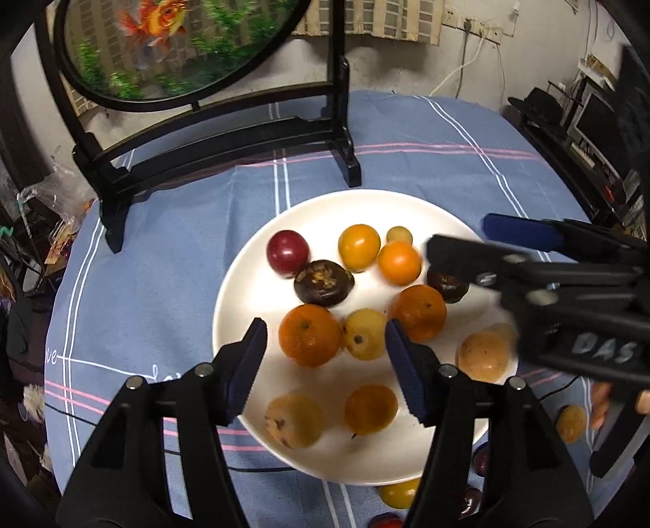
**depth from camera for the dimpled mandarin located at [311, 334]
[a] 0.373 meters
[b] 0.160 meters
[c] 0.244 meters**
b

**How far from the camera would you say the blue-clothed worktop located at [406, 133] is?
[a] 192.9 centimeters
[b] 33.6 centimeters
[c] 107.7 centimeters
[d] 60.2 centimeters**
b

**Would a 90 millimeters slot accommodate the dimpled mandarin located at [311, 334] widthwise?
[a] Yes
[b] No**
a

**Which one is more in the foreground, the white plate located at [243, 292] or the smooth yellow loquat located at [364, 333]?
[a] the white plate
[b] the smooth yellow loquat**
b

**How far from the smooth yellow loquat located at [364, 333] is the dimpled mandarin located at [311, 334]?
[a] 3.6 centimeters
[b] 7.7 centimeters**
a

